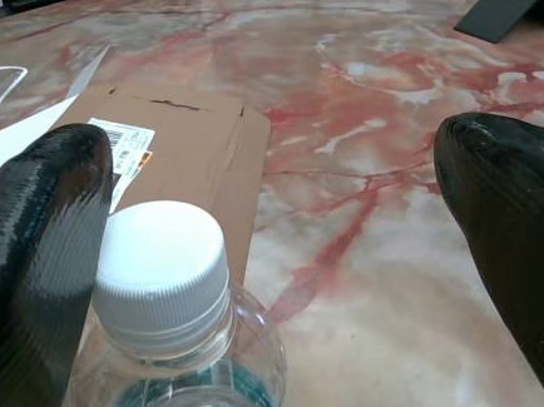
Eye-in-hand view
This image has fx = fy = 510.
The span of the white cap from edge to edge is 25 millimetres.
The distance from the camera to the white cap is 92 millimetres.
